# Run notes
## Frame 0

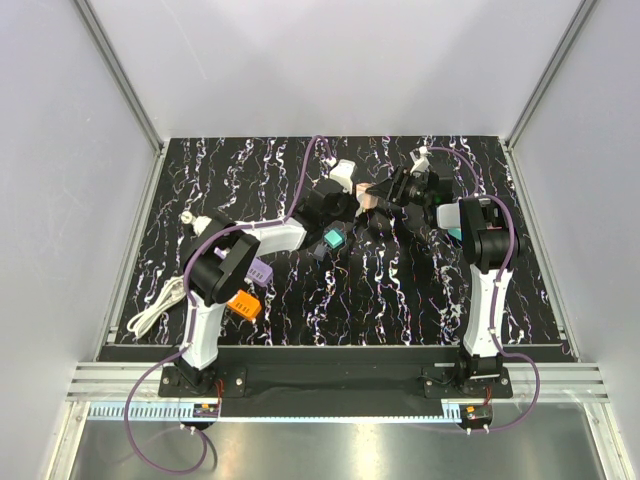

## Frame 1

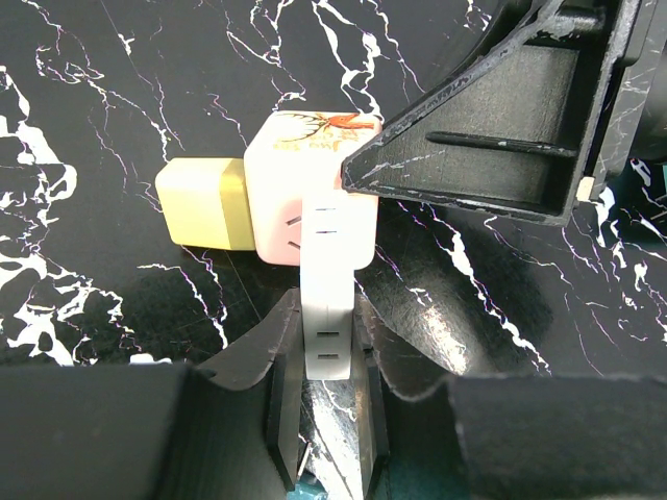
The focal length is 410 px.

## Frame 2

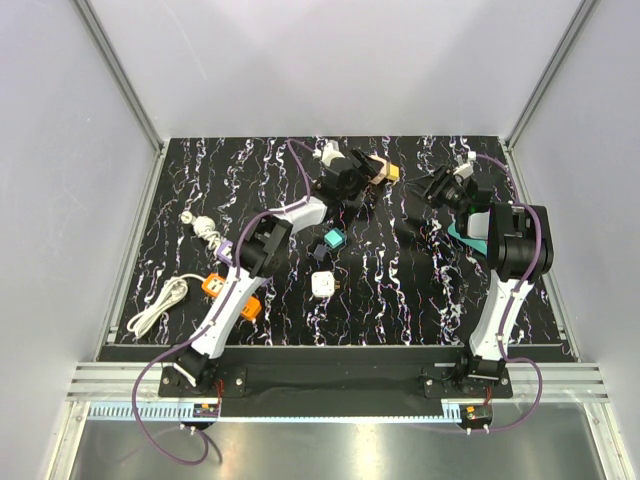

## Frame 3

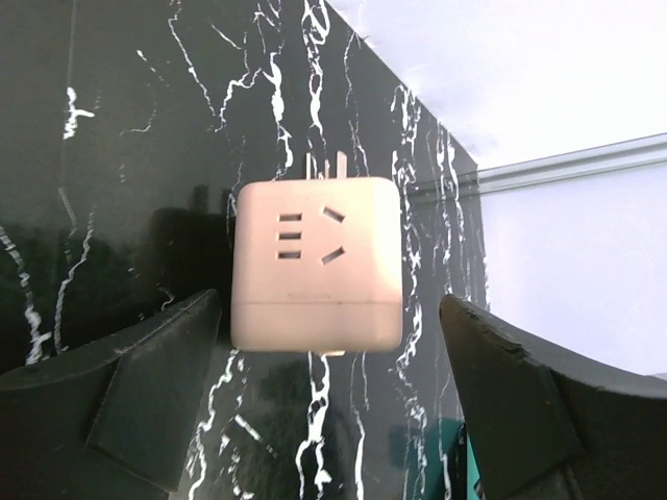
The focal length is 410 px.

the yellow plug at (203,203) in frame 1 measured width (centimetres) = 4.0
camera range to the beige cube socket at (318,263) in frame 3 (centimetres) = 12.8
